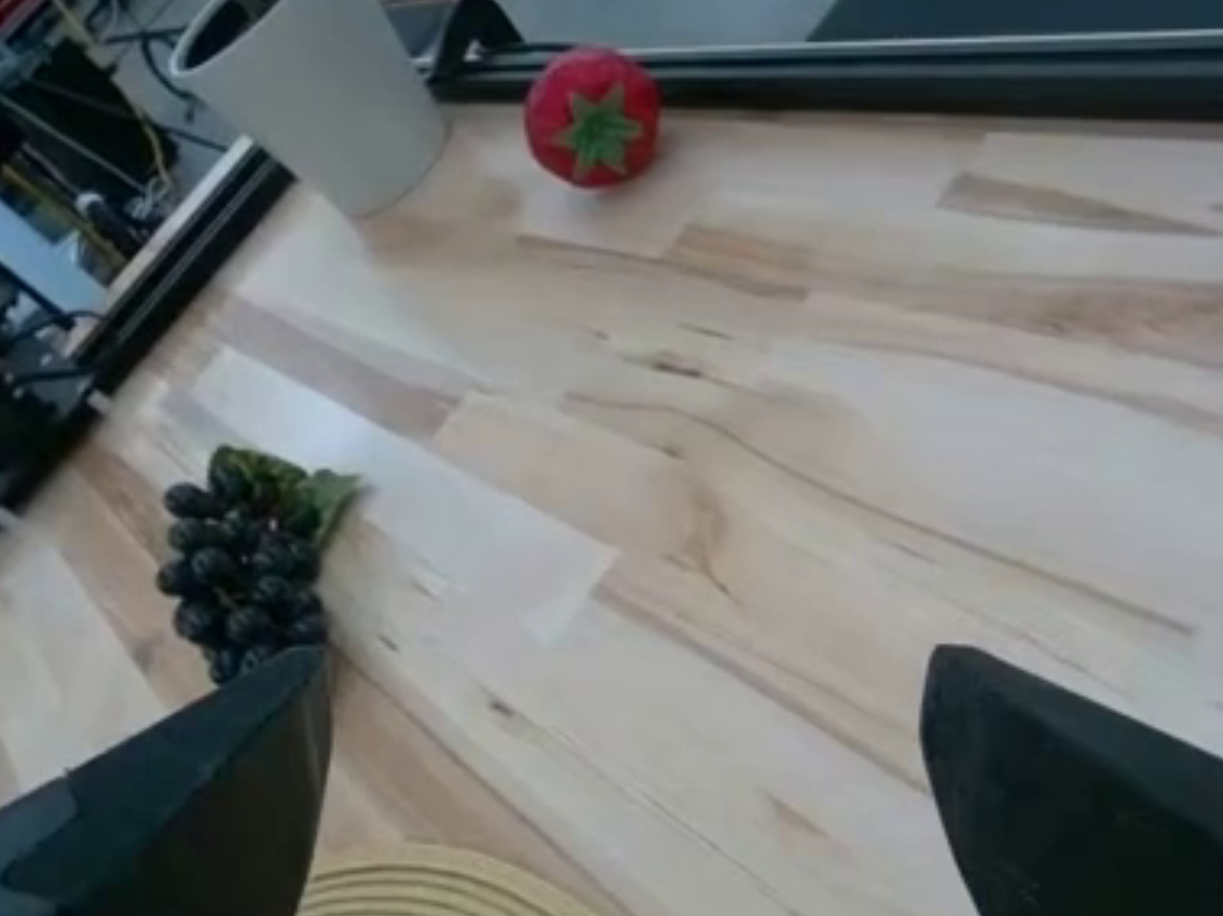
How wide does the hand have to open to take the red strawberry-like fruit?
1: 9.5 cm 2: 6.5 cm
Answer: 2
How far back from the lens is the red strawberry-like fruit?
1: 50.0 cm 2: 22.8 cm
Answer: 1
